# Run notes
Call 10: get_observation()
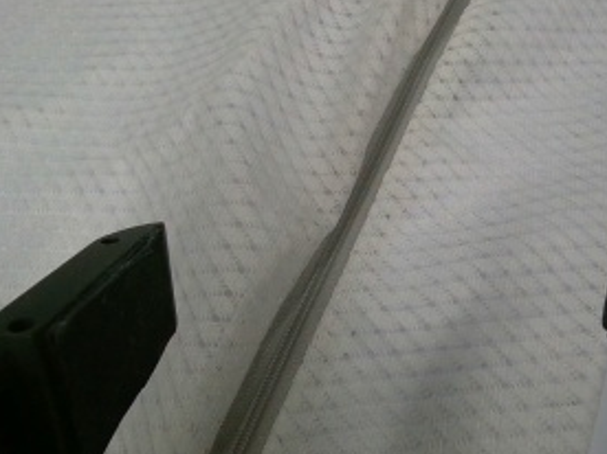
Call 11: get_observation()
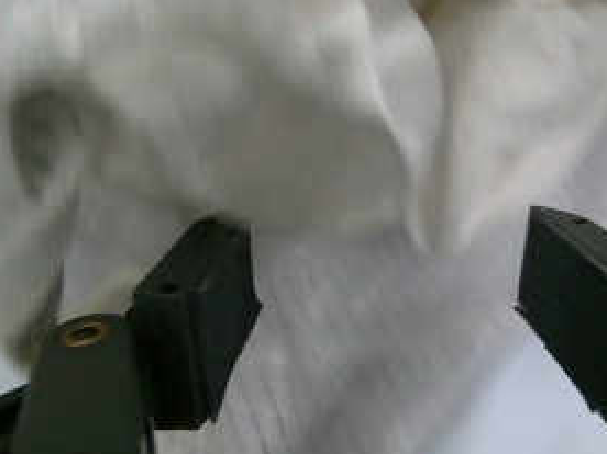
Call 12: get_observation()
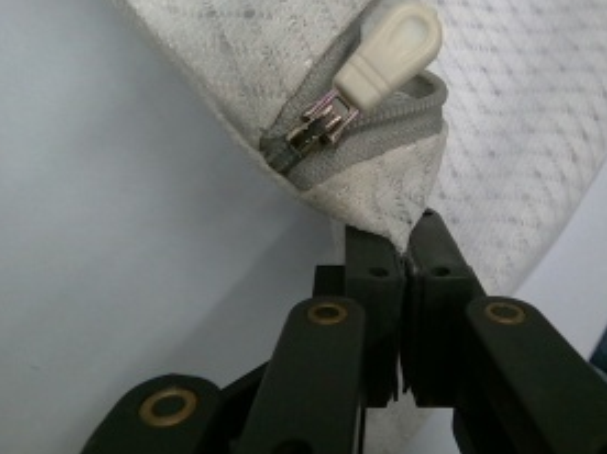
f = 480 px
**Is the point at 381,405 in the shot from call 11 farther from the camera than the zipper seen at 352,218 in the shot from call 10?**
No.

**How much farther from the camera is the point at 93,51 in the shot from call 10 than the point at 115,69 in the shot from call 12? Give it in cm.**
6.9

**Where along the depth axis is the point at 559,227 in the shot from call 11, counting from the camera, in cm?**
8.4

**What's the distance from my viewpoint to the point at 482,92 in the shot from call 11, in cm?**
13.4

